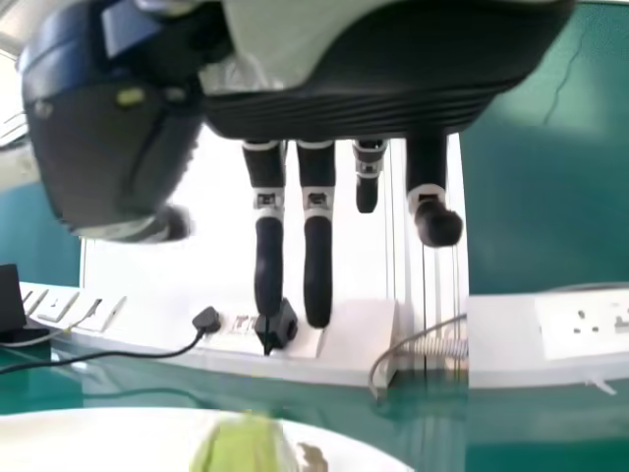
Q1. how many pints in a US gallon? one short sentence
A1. There are 8 US pints in a US gallon.

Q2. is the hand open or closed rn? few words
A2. Open, fingers extended

Q3. Looking at this photo, what's the depth of the spot at (x=109, y=428)? Roughly is fine.
A3. 8 inches

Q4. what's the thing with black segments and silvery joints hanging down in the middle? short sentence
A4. Those are the fingers of the robot's own hand.

Q5. How far is the spot at (x=109, y=428) from point (x=19, y=271)? Roughly is fine.
A5. 39 inches

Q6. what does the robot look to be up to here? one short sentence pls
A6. It seems to be moving its hand near a round white surface with something green on it, but the exact task isn't clear.

